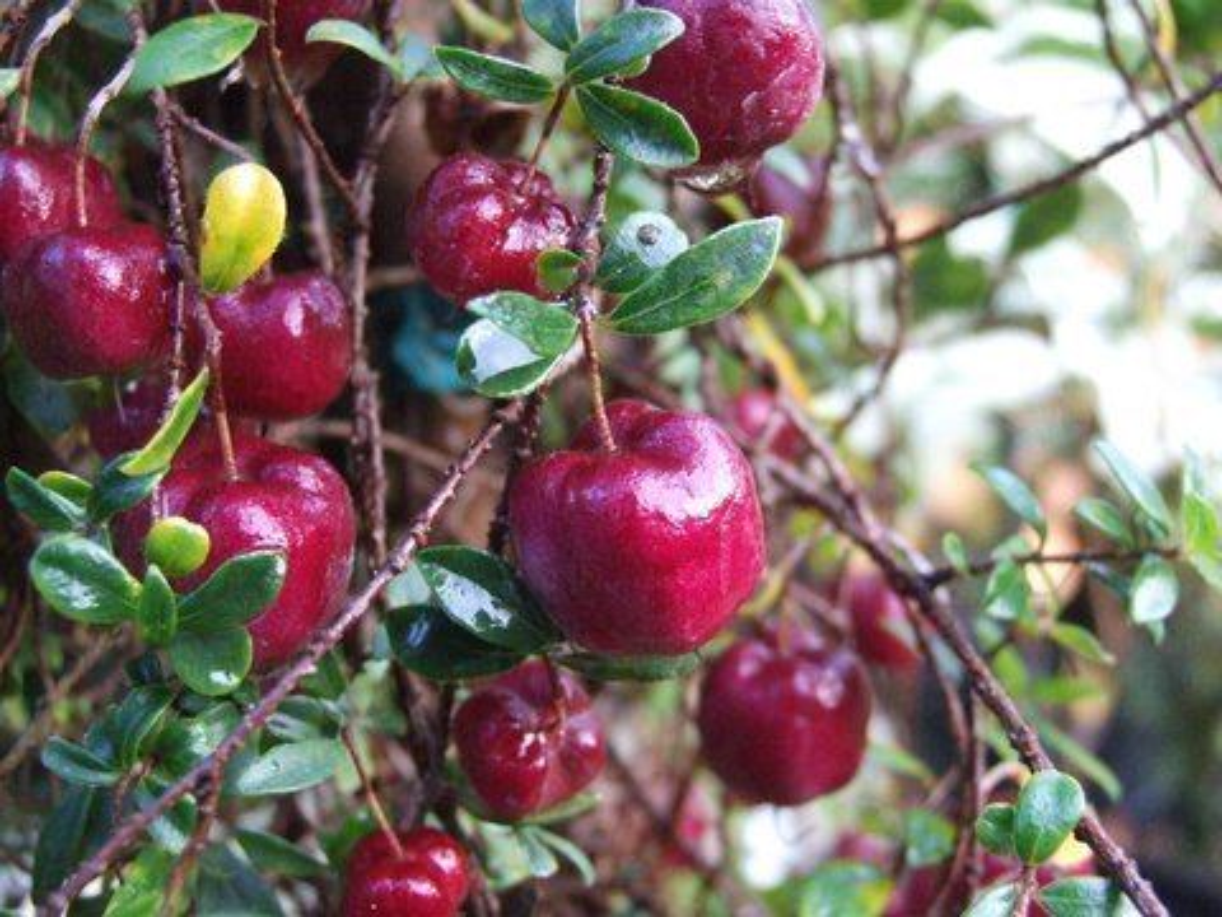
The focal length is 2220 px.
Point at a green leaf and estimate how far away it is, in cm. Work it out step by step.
Position in the image: (703, 281)
Edges: (614, 329), (780, 235)
Size in pixels = √((780 - 614)² + (329 - 235)²) = 191 px
Real size ≈ 1.2 cm
Distance from the camera = focal length · real size / size in pixels = 2220 · 1.2 / 191 = 13.9 cm
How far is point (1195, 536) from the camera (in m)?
0.165
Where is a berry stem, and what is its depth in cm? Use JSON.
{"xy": [370, 793], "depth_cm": 14.8}
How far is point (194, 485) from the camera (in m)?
0.137
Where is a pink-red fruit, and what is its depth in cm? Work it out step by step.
Position in the image: (640, 533)
Edges: (533, 589), (749, 475)
Size in pixels = √((749 - 533)² + (589 - 475)²) = 244 px
Real size ≈ 1.5 cm
Distance from the camera = focal length · real size / size in pixels = 2220 · 1.5 / 244 = 13.6 cm
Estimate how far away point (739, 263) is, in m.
0.136
